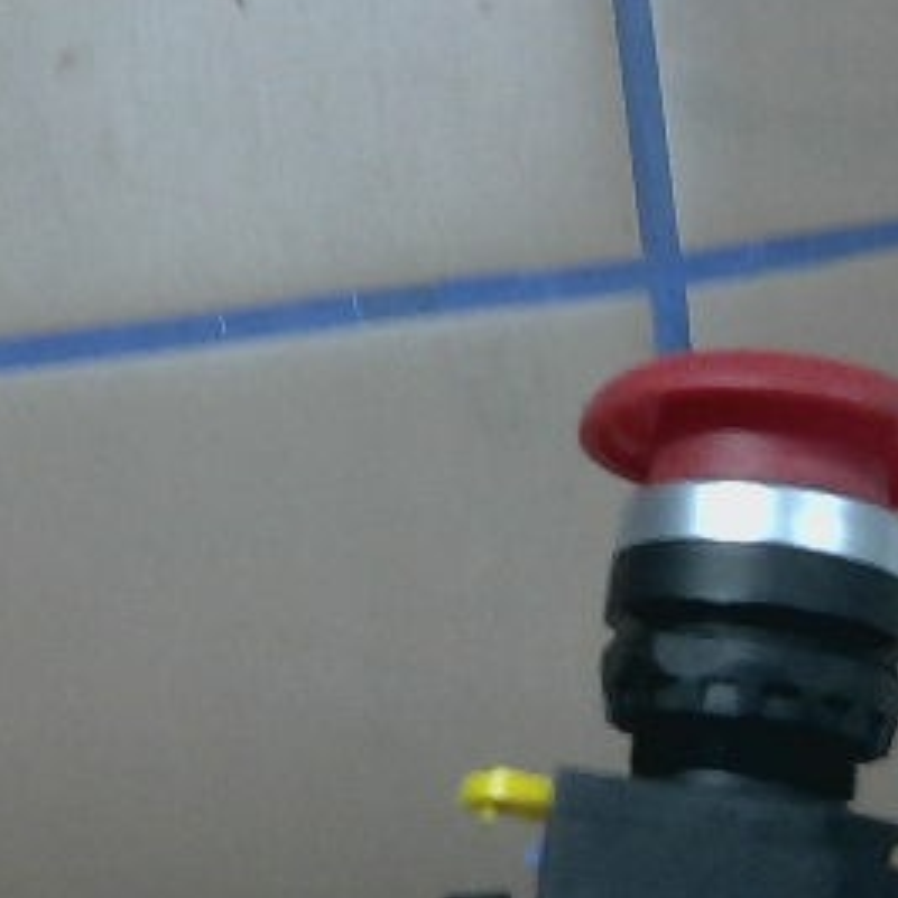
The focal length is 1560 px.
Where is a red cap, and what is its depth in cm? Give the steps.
Pixel: (707, 415)
Edges: (772, 481), (784, 354)
Span in pixels = √((784 − 772)² + (481 − 354)²) = 128 px
True span ≈ 1.2 cm
Depth = focal length × true span / span in pixels = 1560 × 1.2 / 128 = 14.6 cm
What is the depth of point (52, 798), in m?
0.42
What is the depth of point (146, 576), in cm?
42.8
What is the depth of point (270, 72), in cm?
43.7
